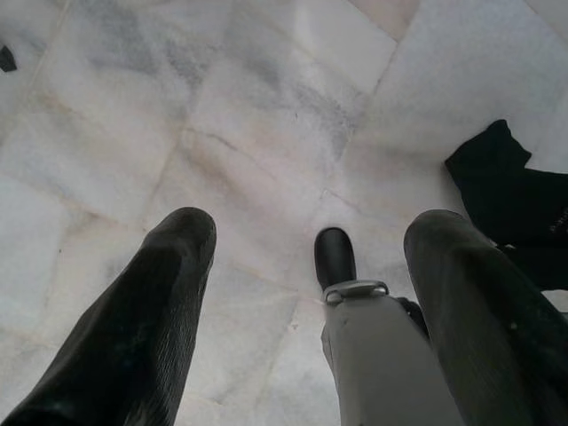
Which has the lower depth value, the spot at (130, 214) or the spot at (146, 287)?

the spot at (146, 287)

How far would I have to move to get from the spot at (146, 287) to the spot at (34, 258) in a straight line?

715 mm

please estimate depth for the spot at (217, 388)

639 mm

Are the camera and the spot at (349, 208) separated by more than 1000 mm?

no

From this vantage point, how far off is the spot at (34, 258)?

630 mm

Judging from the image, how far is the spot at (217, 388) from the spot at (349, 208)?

403 mm

